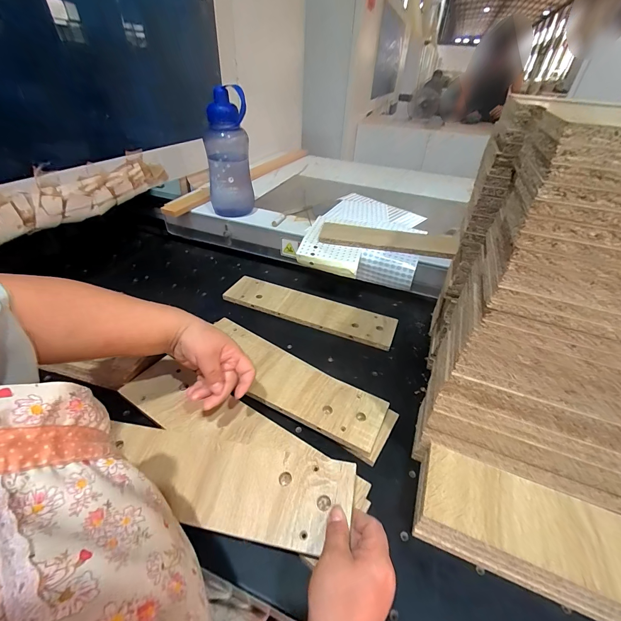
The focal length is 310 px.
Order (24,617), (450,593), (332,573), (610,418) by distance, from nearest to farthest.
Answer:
(24,617) → (332,573) → (610,418) → (450,593)

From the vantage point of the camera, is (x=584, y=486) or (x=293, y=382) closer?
(x=584, y=486)

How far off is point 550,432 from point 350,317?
0.380 m

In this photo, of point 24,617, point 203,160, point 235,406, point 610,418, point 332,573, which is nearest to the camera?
point 24,617

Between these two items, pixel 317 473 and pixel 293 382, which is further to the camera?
pixel 293 382

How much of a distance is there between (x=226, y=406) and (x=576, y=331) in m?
0.420

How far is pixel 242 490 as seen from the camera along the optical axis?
350 mm

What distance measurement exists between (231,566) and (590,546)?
375 mm

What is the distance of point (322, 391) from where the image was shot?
0.486 meters

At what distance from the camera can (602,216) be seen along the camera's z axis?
0.746ft

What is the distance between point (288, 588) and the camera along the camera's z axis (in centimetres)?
32.1

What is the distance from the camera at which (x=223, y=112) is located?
0.719 m

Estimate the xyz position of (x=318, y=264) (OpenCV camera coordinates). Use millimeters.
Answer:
(17, -99, 670)

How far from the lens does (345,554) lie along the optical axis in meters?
0.272

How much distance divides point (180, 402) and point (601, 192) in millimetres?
510

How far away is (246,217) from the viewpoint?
812mm

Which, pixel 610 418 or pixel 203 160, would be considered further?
pixel 203 160

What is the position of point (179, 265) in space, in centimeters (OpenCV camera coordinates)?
(-34.3, -11.8, 81.8)

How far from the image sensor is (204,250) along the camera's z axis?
2.869ft

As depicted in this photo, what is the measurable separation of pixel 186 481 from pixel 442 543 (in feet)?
0.980

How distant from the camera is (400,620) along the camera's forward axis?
0.309 metres

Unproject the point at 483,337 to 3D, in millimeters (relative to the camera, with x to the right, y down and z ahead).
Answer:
(169, 26, 304)

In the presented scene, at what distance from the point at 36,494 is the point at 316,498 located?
243 mm
